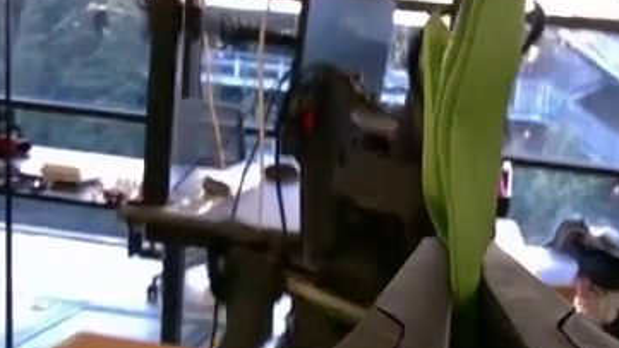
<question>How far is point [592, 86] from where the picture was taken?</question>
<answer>Approximately 3.21 m</answer>
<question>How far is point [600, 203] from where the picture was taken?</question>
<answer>Approximately 3.26 m</answer>
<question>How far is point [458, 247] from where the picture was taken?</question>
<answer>Approximately 0.09 m</answer>
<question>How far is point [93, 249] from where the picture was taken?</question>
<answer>Approximately 3.71 m</answer>
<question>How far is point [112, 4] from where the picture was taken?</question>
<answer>Approximately 3.59 m</answer>
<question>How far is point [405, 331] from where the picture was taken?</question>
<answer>Approximately 0.07 m</answer>
